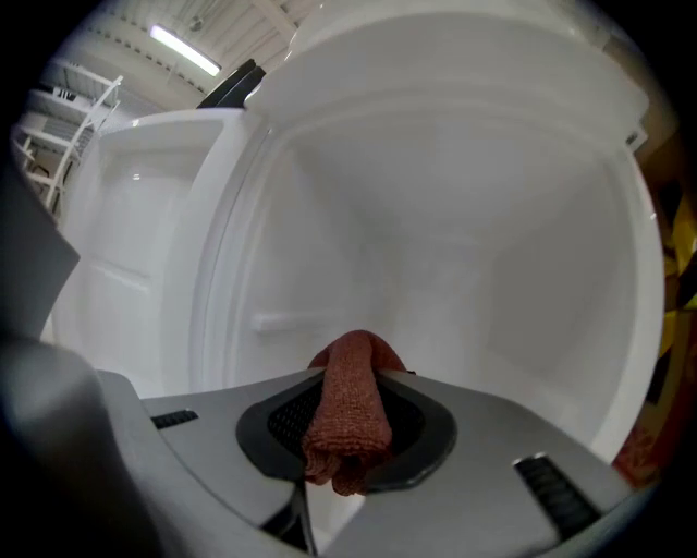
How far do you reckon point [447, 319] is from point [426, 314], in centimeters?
2.7cm
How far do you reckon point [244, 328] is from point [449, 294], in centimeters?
22.5cm
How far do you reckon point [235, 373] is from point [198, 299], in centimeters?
7.3cm
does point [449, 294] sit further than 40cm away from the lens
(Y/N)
N
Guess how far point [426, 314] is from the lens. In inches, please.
7.7in
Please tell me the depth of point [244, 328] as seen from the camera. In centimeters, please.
12.1cm
